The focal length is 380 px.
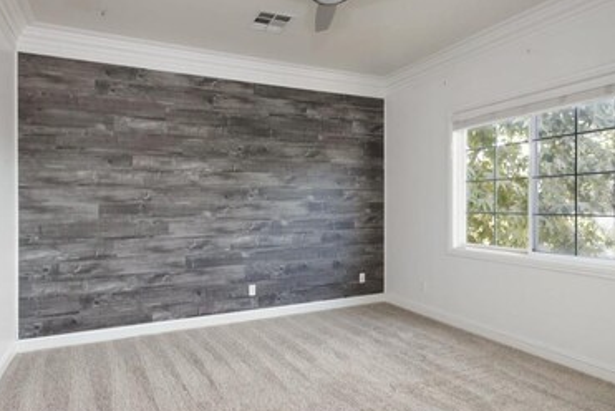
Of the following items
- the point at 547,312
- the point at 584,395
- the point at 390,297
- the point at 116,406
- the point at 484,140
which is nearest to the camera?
the point at 116,406

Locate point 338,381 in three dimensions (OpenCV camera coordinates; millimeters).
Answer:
(186, 1241, 2759)

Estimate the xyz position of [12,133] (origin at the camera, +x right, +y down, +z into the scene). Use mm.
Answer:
(-2498, -611, 2877)

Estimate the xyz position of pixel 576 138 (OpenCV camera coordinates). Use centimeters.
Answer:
(201, -52, 329)

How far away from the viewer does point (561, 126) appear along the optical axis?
3385 millimetres

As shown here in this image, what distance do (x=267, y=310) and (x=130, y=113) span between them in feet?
8.15

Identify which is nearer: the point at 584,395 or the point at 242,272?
the point at 584,395

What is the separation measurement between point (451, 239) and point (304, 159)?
174cm

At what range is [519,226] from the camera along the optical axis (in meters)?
3.69

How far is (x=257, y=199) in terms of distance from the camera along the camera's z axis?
4115 millimetres

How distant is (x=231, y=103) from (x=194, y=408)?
2872mm

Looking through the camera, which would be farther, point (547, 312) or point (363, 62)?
point (363, 62)

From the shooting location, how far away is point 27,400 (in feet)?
7.25

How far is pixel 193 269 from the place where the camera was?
3745 mm

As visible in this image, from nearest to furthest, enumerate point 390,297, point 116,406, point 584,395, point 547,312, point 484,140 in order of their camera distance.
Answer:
point 116,406 → point 584,395 → point 547,312 → point 484,140 → point 390,297

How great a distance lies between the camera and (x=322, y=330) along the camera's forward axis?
3805mm

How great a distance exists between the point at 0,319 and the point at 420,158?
4.21 metres

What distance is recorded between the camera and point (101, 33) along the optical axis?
10.5 ft

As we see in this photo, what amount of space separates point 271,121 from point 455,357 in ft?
9.23

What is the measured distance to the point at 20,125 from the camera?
297cm

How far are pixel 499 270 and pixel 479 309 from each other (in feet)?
1.38

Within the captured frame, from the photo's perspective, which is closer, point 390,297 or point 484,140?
point 484,140

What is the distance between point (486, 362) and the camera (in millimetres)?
3206
